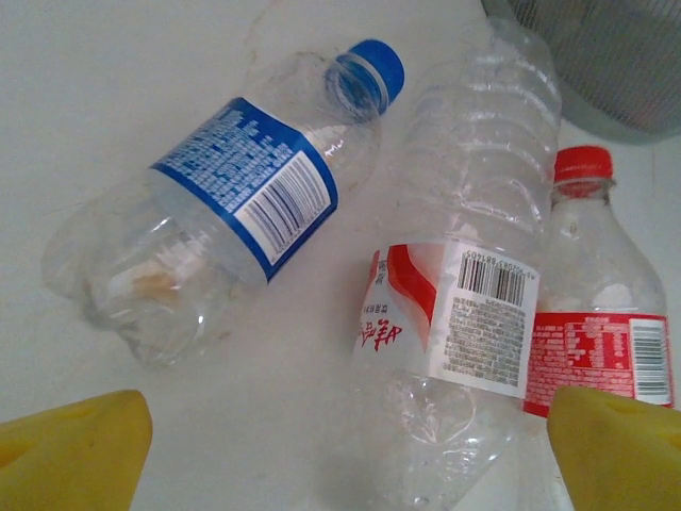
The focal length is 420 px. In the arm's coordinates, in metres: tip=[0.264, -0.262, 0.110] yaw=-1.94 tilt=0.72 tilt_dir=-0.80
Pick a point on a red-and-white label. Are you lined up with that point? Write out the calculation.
Red-and-white label: pixel (468, 309)
Where the gripper would land if it went straight down: (274, 376)
Error right in the image ≈ 0.056 m
Error up in the image ≈ 0.025 m
Image right, in the arm's axes = (cos(yaw), sin(yaw)) = (cos(-1.94), sin(-1.94)) = (-0.361, -0.933)
Image up, in the arm's axes = (-sin(yaw), cos(yaw)) = (0.933, -0.361)
Move = error right × image right + error up × image up = 0.056 × (-0.361, -0.933) + 0.025 × (0.933, -0.361) = (0.003, -0.061) m
Target = tip + move = (0.264, -0.262) + (0.003, -0.061) = (0.267, -0.323) m
Distance to move = √(0.003² + (-0.061)²) = 0.061 m
Lined up (within 0.02 m)? 0.061 ≥ 0.02, so no
